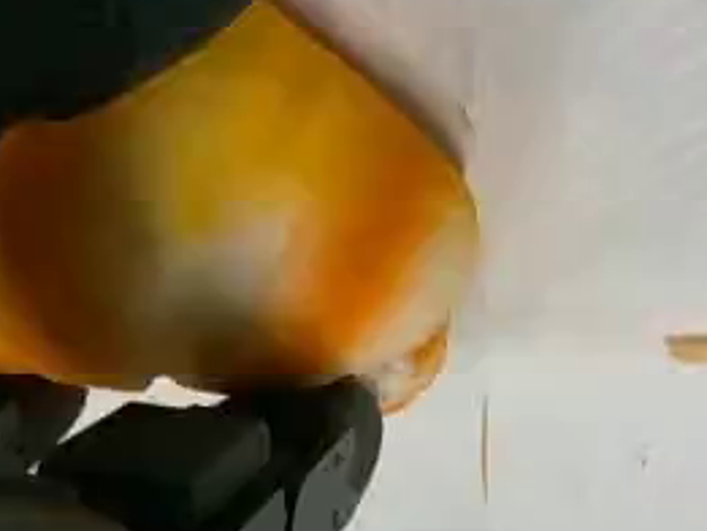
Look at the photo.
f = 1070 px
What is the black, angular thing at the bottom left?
Part of the gripper
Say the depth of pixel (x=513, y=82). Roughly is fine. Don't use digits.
Six inches
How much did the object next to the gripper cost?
I can't tell its price from the photo.
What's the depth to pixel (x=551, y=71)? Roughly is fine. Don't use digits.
Six inches
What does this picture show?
It shows a blurry close-up of a rounded orange, yellow and whitish object by the black fingers of a gripper, against a pale background.
